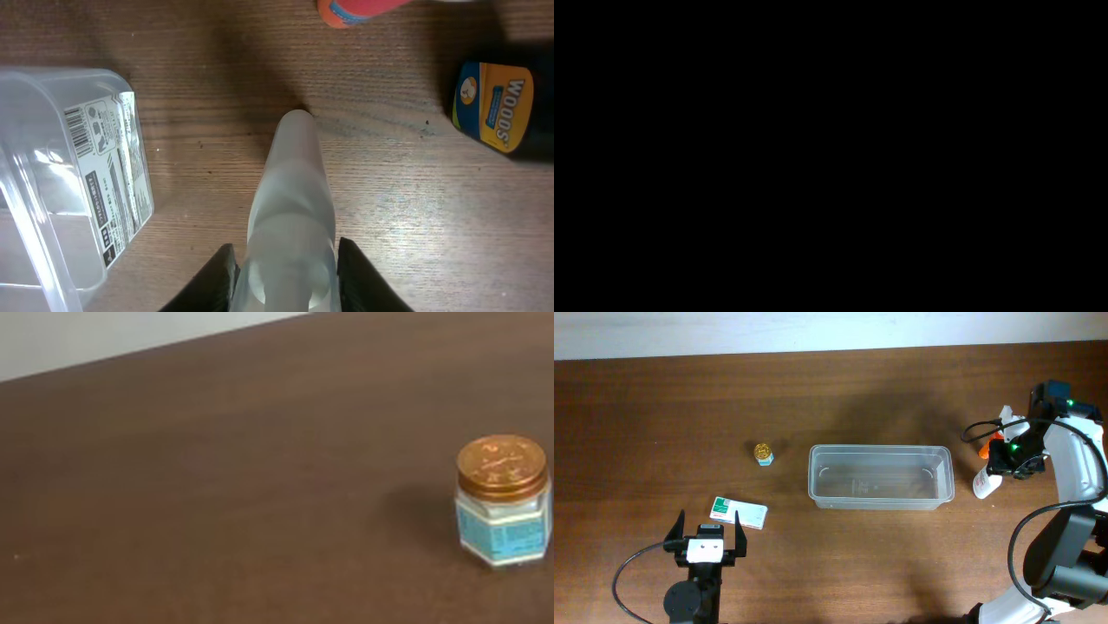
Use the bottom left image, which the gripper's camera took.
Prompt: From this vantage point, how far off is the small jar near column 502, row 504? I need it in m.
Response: 0.299 metres

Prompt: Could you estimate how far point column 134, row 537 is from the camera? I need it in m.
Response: 0.411 metres

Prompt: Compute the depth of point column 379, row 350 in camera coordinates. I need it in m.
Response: 0.530 metres

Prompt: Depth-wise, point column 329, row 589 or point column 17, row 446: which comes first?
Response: point column 329, row 589

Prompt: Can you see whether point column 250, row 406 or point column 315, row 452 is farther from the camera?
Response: point column 250, row 406

